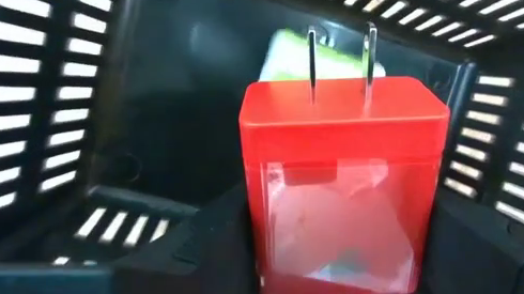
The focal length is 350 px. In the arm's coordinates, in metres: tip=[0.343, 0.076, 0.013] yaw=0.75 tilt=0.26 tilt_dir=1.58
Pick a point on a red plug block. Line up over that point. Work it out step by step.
Red plug block: at (342, 186)
Going straight down, the gripper lands at: (337, 190)
Gap right in the picture ≈ -0.007 m
Gap up in the picture ≈ 0.011 m
Picture right, in the arm's axes = (cos(yaw), sin(yaw)) = (cos(0.75), sin(0.75)) = (0.732, 0.682)
Picture up, in the arm's axes = (-sin(yaw), cos(yaw)) = (-0.682, 0.732)
Move = gap right × picture right + gap up × picture up = -0.007 × (0.732, 0.682) + 0.011 × (-0.682, 0.732) = (-0.013, 0.003) m
New position = tip + move = (0.343, 0.076) + (-0.013, 0.003) = (0.330, 0.079) m
Length of the move = √((-0.013)² + 0.003²) = 0.013 m
Lined up already (within 0.02 m)? 0.013 < 0.02, so yes
